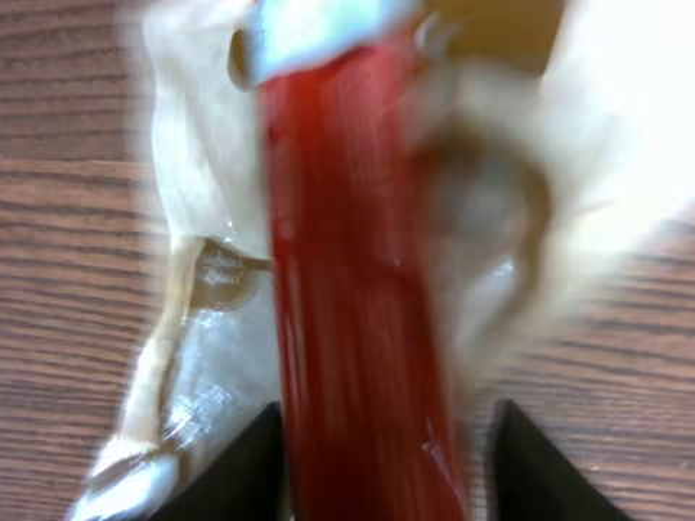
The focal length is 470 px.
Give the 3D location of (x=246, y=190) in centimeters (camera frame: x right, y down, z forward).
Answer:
(-2.9, -2.0, 13.8)

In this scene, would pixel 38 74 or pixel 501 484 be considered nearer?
pixel 501 484

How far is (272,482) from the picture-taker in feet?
0.283

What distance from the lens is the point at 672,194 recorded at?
133 mm

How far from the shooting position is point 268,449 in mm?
82

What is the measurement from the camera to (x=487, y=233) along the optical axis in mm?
138

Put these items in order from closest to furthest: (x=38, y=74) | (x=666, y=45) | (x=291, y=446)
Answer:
1. (x=291, y=446)
2. (x=666, y=45)
3. (x=38, y=74)

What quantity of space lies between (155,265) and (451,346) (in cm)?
9.5

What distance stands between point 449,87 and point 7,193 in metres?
0.138

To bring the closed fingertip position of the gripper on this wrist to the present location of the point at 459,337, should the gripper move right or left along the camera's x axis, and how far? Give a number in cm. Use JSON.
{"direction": "right", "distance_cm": 2.8}

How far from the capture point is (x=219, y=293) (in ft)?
0.482

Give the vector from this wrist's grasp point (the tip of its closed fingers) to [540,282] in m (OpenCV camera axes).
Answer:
(0.053, -0.027, 0.045)

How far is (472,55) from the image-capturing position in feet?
0.426

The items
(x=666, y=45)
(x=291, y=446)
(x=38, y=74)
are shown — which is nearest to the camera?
(x=291, y=446)

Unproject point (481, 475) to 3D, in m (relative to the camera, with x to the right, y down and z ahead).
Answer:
(0.043, 0.069, 0.148)

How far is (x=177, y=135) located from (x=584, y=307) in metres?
0.134

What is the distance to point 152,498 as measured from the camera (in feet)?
0.521

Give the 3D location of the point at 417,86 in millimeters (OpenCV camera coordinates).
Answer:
(20, -49, 130)

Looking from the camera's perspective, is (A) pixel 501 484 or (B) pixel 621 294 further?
(B) pixel 621 294

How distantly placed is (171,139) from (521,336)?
0.123 m

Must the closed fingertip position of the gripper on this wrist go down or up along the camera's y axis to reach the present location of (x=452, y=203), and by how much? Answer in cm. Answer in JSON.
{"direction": "up", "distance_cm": 5.1}

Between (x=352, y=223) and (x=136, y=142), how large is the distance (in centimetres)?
9.1

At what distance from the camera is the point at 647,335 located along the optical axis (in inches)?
5.45

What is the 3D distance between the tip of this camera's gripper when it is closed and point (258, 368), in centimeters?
6.2

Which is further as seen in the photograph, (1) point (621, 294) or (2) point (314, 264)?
(1) point (621, 294)

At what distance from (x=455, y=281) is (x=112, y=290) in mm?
107

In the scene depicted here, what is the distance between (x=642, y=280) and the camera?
0.448 ft
